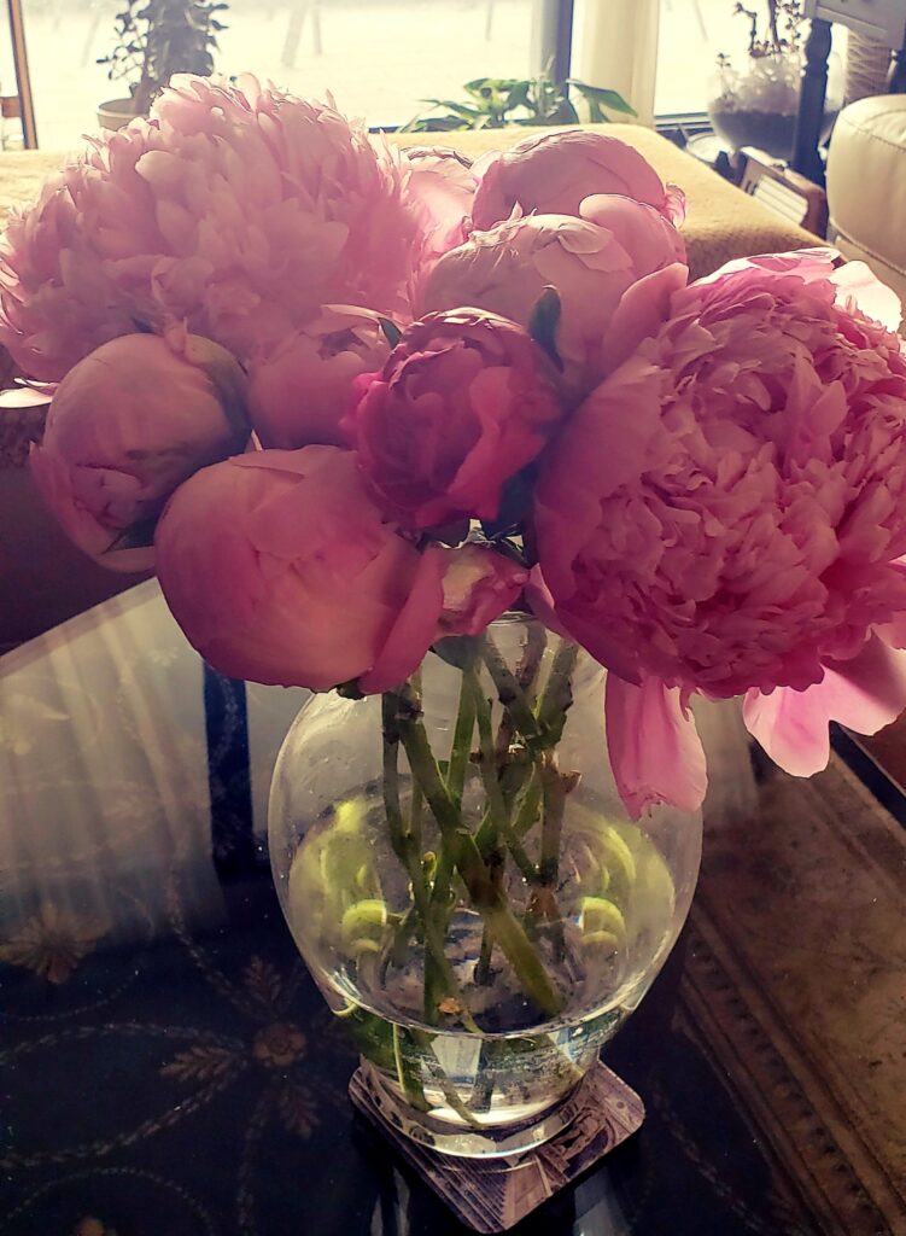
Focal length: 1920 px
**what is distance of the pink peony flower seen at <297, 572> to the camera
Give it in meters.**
About 0.595 meters from the camera.

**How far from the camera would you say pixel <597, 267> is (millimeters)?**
I'd say 609 millimeters.

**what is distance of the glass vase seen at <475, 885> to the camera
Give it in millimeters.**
Around 743 millimeters.

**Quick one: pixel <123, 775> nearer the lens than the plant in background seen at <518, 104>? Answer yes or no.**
yes

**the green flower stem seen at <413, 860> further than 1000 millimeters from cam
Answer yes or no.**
no

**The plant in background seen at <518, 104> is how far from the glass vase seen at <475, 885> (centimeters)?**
They're about 258.1 centimeters apart.

